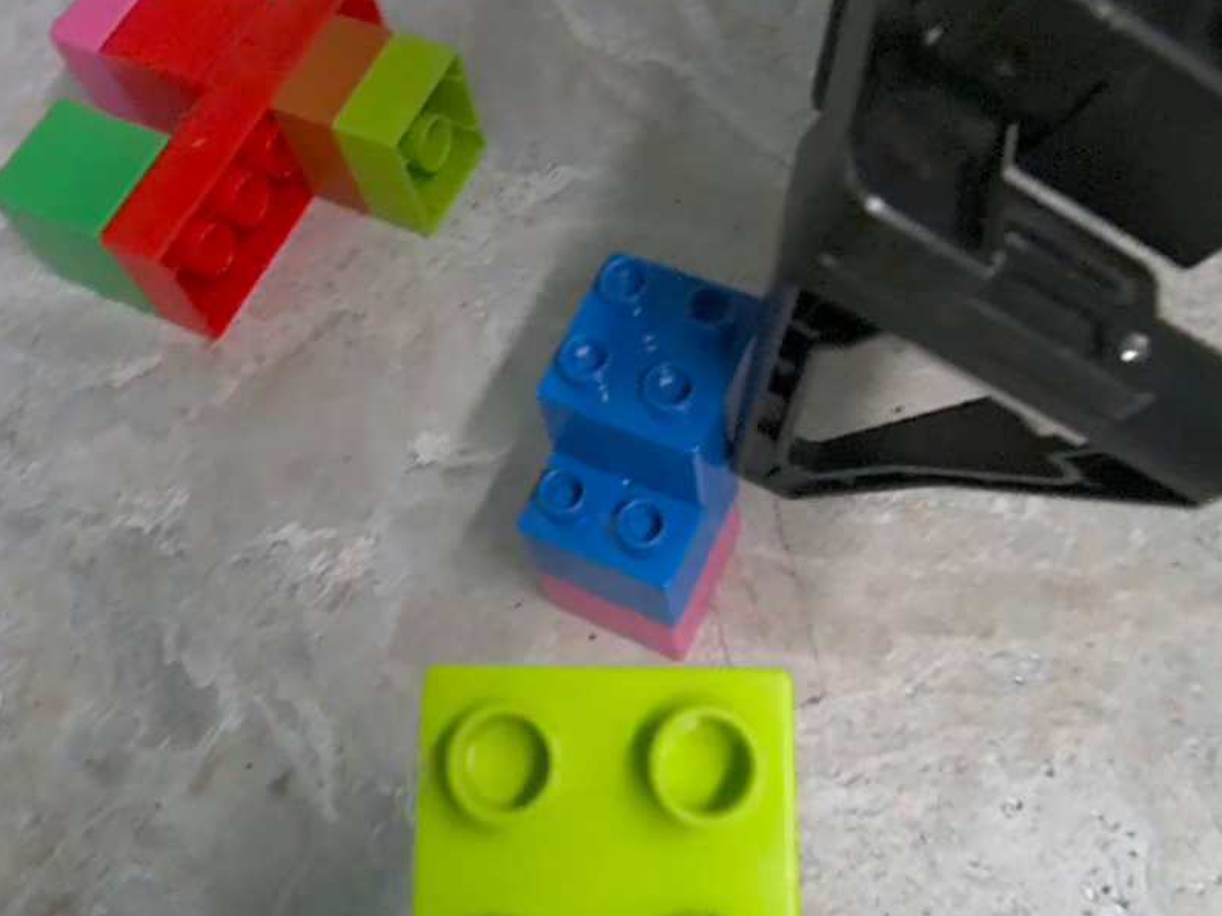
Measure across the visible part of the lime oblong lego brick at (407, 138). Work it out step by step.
True size ≈ 4.2 cm
Opposite edges: (366, 207), (457, 57)
Size in pixels = √((457 - 366)² + (207 - 57)²) = 175 px
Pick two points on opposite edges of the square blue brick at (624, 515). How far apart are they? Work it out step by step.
True size ≈ 3.5 cm
Opposite edges: (539, 478), (711, 553)
Size in pixels = √((711 - 539)² + (553 - 478)²) = 188 px
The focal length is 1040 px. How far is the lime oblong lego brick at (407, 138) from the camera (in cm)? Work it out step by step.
Depth = focal length × true size / size in pixels = 1040 × 4.2 / 175 = 25.0 cm
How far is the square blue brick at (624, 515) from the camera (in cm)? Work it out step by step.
Depth = focal length × true size / size in pixels = 1040 × 3.5 / 188 = 19.4 cm
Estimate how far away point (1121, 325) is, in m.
0.121
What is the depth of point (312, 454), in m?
0.252
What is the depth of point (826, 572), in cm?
22.0
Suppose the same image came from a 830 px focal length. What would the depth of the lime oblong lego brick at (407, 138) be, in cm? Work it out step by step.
Depth = focal length × true size / size in pixels = 830 × 4.2 / 175 = 19.9 cm
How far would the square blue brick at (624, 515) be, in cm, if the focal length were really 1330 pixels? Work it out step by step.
Depth = focal length × true size / size in pixels = 1330 × 3.5 / 188 = 24.8 cm
